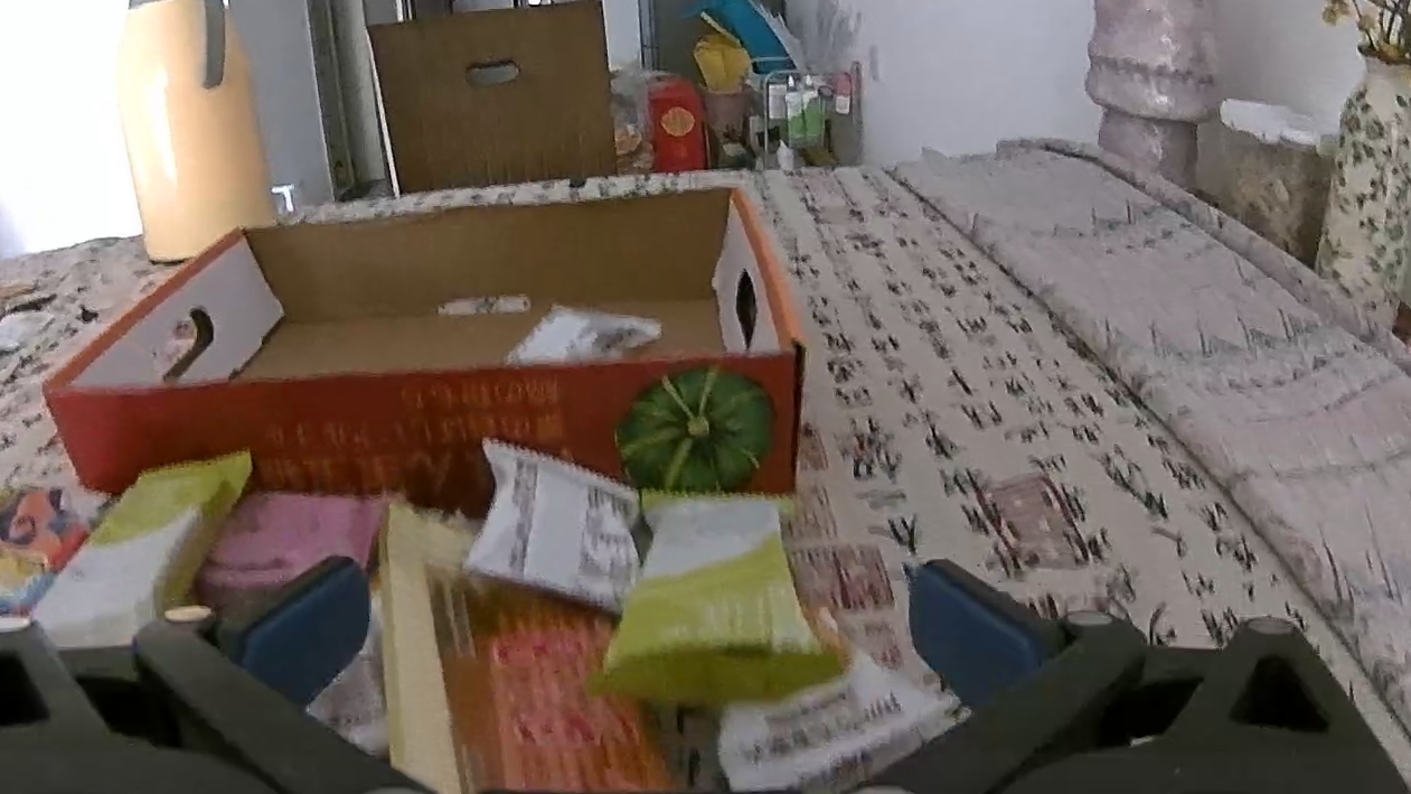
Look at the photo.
If this photo were printed as a transparency, would the pink packet seen at (276, 533) appear on the right or left when viewed face-up?
Left
If you tore the picture into two strips with a vertical tear separating the pink packet seen at (276, 533) from the green packet seen at (711, 619), which strip would the pink packet seen at (276, 533) be on, the right or left strip?
Left
To slide the red cardboard box seen at (326, 352) away from the centre of the photo, which side of it should I push, left or right?
Right
